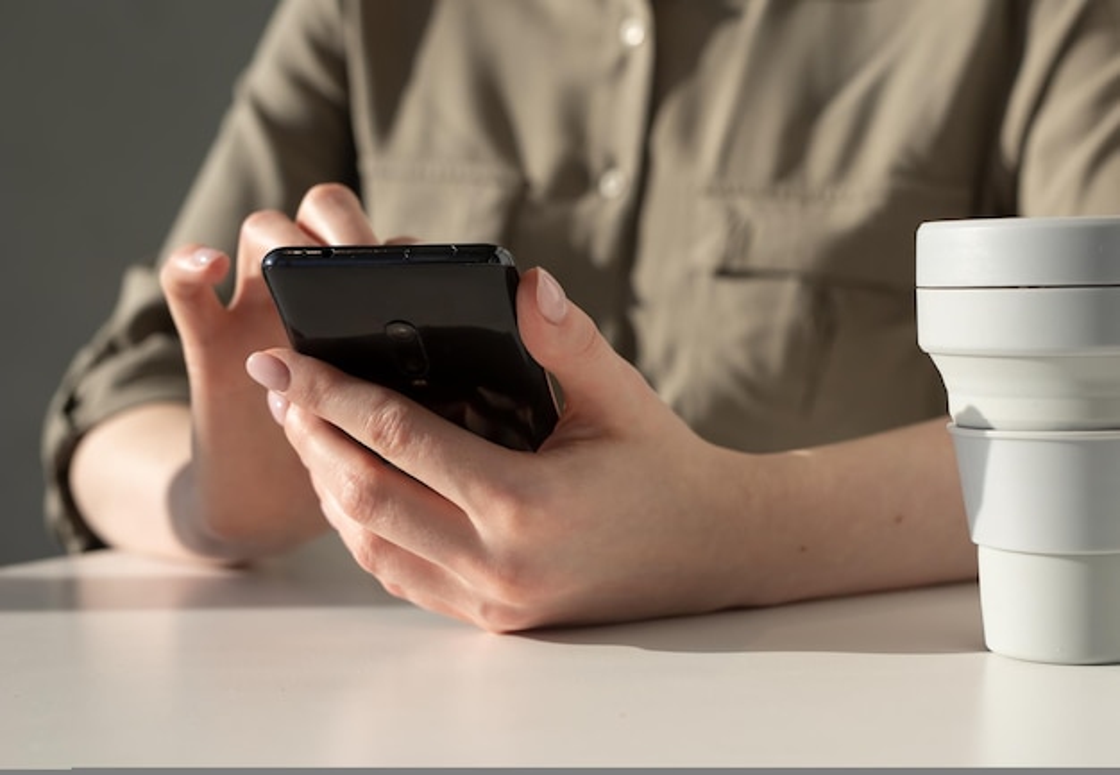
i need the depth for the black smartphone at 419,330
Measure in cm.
70.1 cm from the camera.
